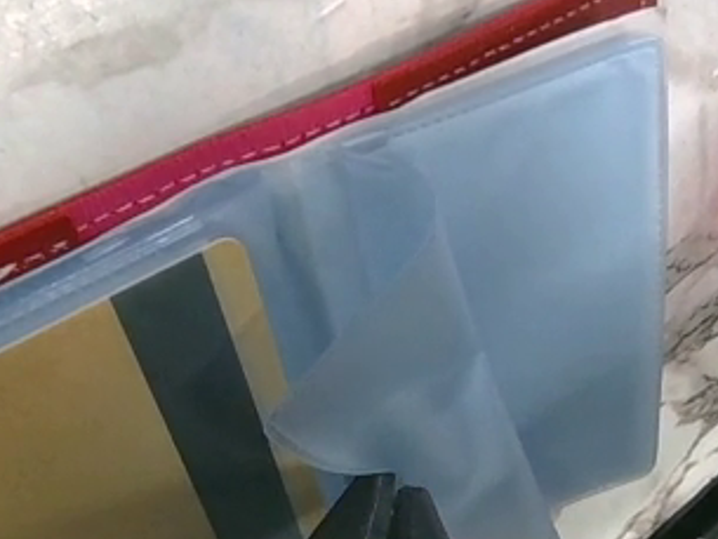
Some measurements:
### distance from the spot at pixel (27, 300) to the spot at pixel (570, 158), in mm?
Looks like 87 mm.

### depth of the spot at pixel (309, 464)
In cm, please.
Approximately 14.0 cm.

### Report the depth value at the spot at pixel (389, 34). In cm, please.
Around 13.5 cm.

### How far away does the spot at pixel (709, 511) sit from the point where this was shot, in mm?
The camera is 265 mm from the spot at pixel (709, 511).

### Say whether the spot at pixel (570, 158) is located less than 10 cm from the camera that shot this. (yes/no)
no

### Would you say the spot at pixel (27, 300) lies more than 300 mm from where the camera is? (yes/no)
no

